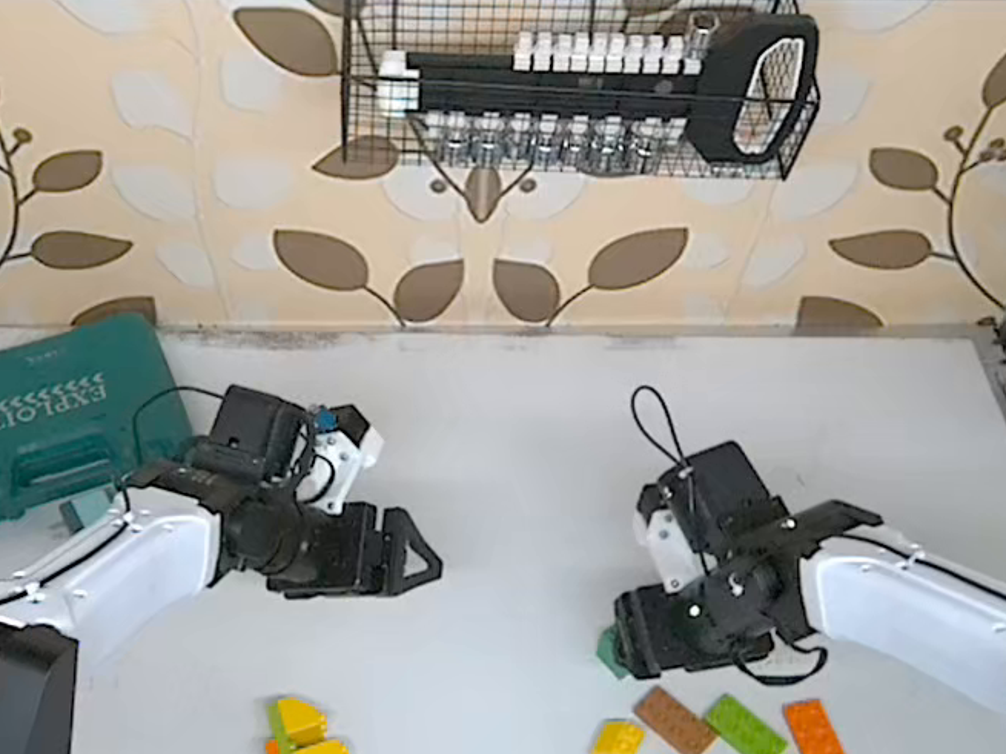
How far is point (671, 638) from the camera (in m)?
0.845
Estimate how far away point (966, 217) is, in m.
1.142
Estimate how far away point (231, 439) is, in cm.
76.2
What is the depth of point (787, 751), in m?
0.929
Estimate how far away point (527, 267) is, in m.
1.196
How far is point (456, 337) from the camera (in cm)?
123.7
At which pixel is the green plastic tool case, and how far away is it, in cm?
(11, 433), 108.9 cm
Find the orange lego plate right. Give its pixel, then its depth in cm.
(823, 753), 92.2 cm
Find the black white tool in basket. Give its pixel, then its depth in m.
(572, 97), 0.861 m
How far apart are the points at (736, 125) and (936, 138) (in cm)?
32.4
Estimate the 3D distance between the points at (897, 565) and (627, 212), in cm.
59.9
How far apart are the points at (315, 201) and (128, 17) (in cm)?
24.7
